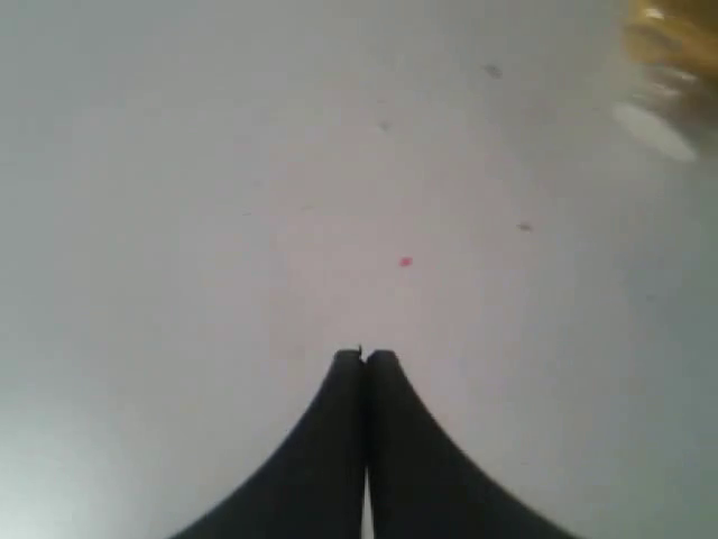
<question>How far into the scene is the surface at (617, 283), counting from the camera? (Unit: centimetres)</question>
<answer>approx. 23.8 cm</answer>
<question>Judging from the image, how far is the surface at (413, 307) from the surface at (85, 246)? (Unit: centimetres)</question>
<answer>approx. 22.0 cm</answer>
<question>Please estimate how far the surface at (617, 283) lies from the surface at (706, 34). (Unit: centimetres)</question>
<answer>approx. 10.2 cm</answer>
